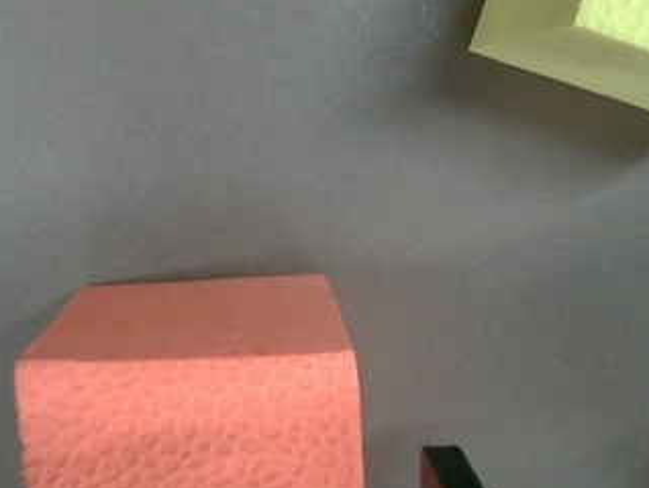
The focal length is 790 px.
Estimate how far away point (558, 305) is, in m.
0.20
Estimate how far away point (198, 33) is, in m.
0.19
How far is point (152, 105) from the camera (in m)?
0.19
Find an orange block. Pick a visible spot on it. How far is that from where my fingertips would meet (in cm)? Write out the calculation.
Where the fingertips would meet: at (195, 464), depth: about 16.4 cm
Orange block: at (190, 409), depth: about 13.5 cm
Forward = object depth - fingertip depth = 13.5 - 16.4 = -2.9 cm
Right of the fingertips: about 0.1 cm
Down from the fingertips: about -2.0 cm
Total distance = sqrt(forward^2 + right^2 + down^2) = sqrt((-2.9)^2 + 0.1^2 + (-2.0)^2) = 3.5 cm
